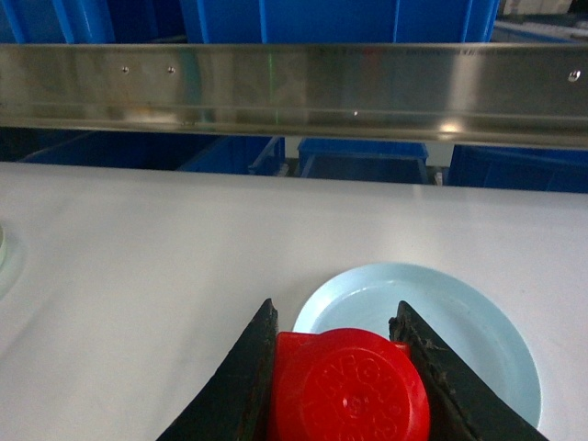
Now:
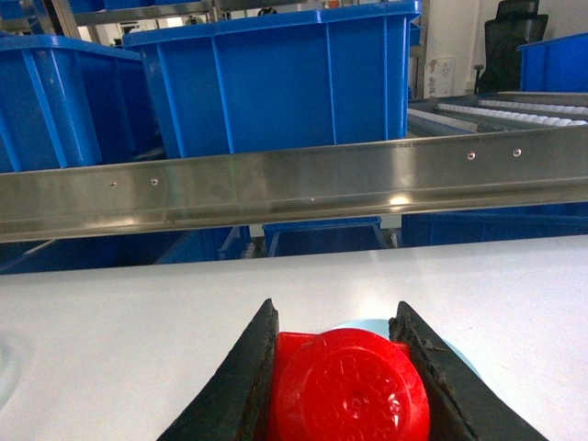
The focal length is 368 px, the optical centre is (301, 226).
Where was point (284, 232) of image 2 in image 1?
[320, 156]
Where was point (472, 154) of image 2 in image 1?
[576, 74]
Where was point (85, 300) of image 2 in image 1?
[98, 200]
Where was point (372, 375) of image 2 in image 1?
on the gripper
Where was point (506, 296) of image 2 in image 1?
[573, 259]
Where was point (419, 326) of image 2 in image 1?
on the gripper
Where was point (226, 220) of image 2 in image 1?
[252, 129]
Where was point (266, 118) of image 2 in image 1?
out of view
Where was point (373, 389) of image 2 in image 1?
on the gripper
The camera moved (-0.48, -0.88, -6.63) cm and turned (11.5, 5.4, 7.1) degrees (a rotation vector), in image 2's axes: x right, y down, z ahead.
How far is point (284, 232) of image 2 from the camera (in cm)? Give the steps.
In image 1: (320, 156)
Lens distortion: small
With the camera's turn undone = (320, 156) rotated by (-11.5, -5.4, -7.1) degrees = (281, 231)
Parallax in x = 281 - 284 = -3 px, too small to triangulate
Depth ≈ 121.5 cm
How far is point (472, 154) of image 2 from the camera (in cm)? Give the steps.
In image 1: (576, 74)
Lens distortion: small
With the camera's turn undone = (576, 74) rotated by (-11.5, -5.4, -7.1) degrees = (497, 135)
Parallax in x = 497 - 472 = 25 px
Pixels from centre = 497 - 301 = 196 px
Depth = (focal length × move right - pixels from centre × move ahead) / parallax = (368 × (-0.48) - 196 × (-6.63)) / 25 = (-176.64 - (-1299.48)) / 25 = 1122.84 / 25 = 44.9 cm
